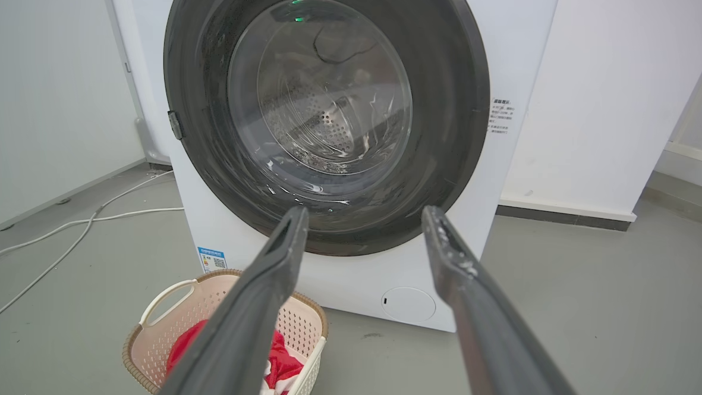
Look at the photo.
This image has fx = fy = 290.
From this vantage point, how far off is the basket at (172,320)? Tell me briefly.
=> Roughly 56.2 cm from the viewpoint.
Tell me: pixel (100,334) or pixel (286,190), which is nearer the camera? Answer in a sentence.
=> Pixel (286,190) is the nearer one.
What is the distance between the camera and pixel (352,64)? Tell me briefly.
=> 44.3 cm.
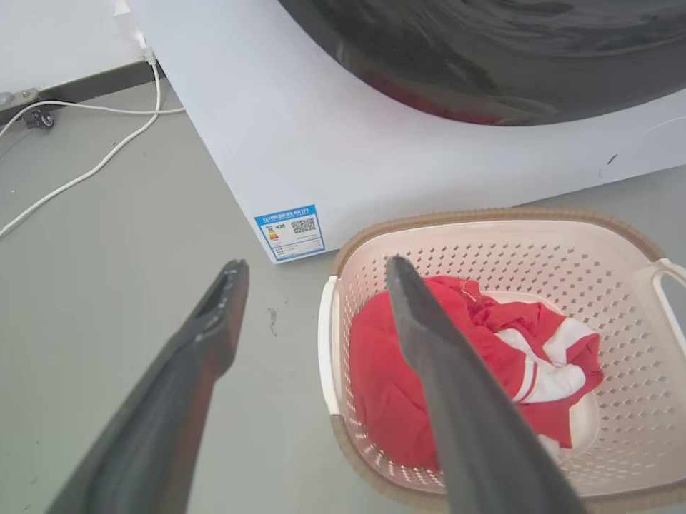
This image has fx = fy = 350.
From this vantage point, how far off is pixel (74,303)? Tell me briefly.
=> Roughly 56.0 cm from the viewpoint.
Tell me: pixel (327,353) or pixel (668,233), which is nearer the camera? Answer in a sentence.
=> Pixel (327,353) is the nearer one.
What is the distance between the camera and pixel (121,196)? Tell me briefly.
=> 66.3 cm.
